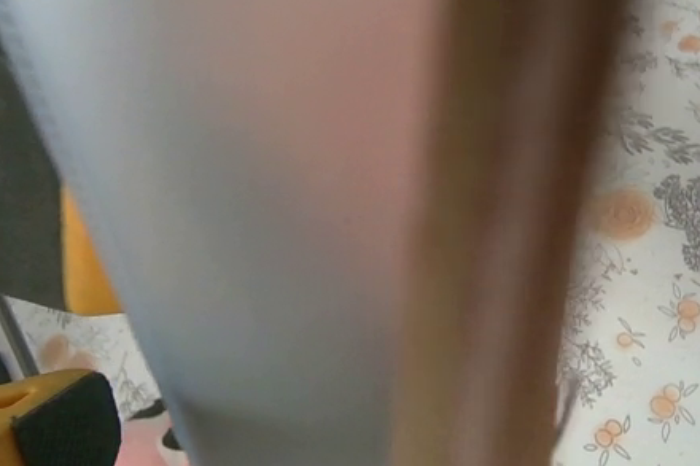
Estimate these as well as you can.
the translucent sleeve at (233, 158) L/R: left
